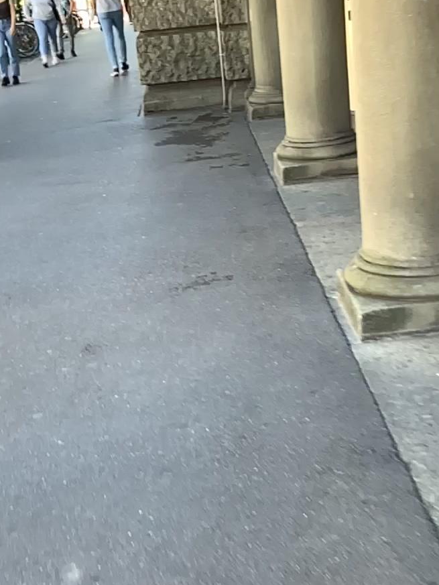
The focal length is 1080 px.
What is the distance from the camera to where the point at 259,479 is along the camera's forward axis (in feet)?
9.59

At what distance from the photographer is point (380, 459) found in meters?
2.94

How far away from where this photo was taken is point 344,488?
9.20 ft

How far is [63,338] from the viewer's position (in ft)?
14.1

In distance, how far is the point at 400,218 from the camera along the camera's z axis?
3.85 metres

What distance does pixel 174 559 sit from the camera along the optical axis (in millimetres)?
2569

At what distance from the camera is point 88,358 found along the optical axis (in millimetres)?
4044
